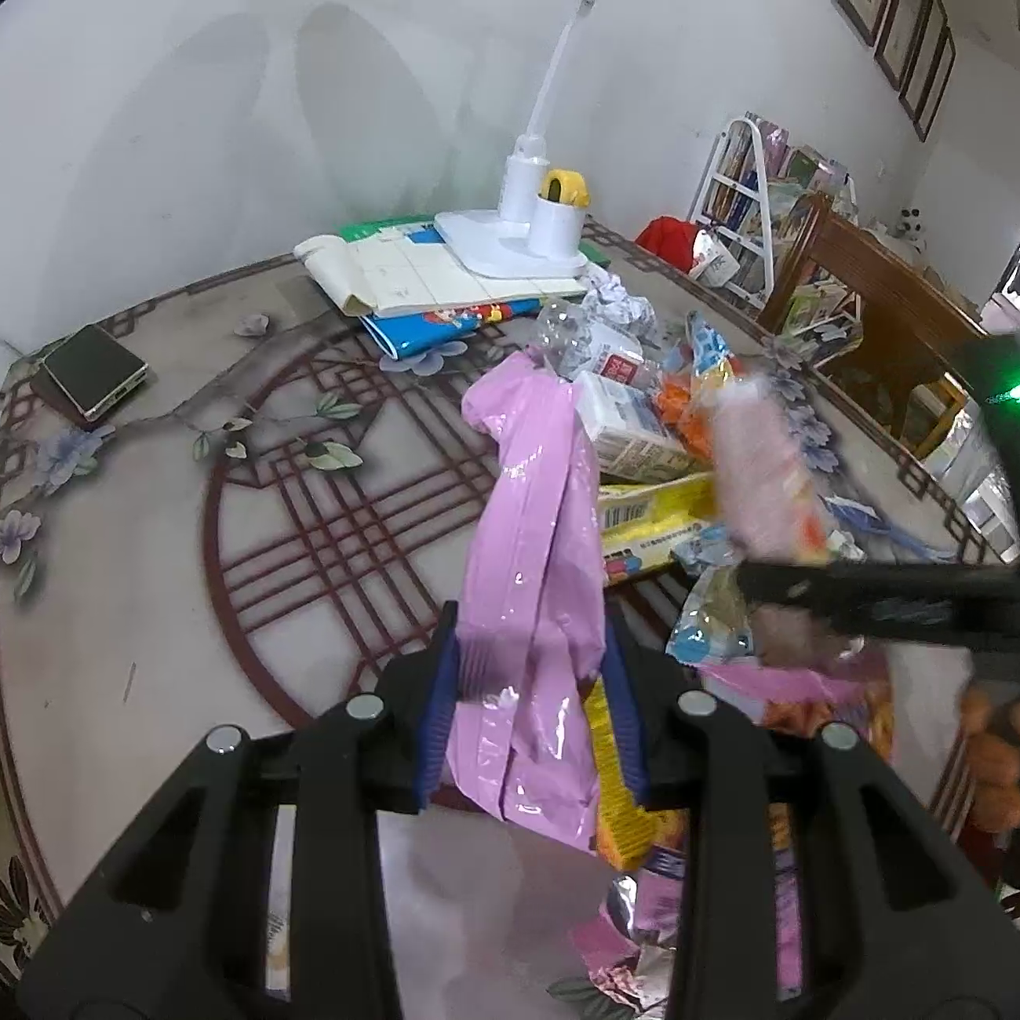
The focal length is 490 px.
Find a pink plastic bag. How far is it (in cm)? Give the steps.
Location: (534, 511)
Edge pixels: (460, 597), (603, 603)
Size in pixels = √((603 − 460)² + (603 − 597)²) = 143 px
Actual size ≈ 3.5 cm
Distance from the camera = focal length × actual size ÷ size in pixels = 490 × 3.5 ÷ 143 = 12.0 cm
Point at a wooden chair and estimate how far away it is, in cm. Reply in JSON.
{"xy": [868, 307], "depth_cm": 49.5}
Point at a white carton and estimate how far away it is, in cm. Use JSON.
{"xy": [632, 428], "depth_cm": 28.9}
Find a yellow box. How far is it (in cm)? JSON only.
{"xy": [656, 515], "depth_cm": 28.3}
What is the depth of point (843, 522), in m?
0.365
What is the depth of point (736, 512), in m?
0.189
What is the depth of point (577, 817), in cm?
10.7
